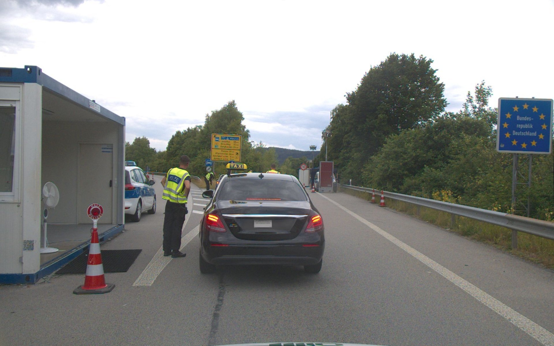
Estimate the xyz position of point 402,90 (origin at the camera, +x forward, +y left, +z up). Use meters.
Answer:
(40.44, -10.47, 6.61)

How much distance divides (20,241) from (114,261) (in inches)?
54.4

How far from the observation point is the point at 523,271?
7604mm

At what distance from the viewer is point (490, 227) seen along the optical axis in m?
11.6

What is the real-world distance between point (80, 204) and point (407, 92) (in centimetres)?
3365

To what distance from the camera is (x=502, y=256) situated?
29.6 ft

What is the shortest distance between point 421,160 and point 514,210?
11852mm

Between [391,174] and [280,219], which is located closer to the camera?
[280,219]

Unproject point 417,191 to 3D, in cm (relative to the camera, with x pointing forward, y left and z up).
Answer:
(2040, -595, -90)

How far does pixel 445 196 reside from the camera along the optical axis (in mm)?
17320

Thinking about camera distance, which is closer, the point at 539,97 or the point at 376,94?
the point at 539,97

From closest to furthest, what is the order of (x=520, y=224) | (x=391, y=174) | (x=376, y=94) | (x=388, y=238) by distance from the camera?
(x=520, y=224), (x=388, y=238), (x=391, y=174), (x=376, y=94)

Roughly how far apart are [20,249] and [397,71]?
3923 cm

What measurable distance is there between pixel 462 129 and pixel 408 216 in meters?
9.39

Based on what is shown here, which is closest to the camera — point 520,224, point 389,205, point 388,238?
point 520,224

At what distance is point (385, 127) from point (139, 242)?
1322 inches

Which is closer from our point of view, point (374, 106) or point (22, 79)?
point (22, 79)

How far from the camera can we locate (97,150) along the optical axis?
12.1 metres

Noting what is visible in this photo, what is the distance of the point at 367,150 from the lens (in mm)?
42386

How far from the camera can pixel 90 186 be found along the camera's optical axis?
39.6 ft

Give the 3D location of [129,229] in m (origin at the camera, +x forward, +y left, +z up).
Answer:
(12.20, 3.97, -1.49)

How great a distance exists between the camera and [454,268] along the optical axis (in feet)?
25.2

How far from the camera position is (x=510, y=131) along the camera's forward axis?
13.3m
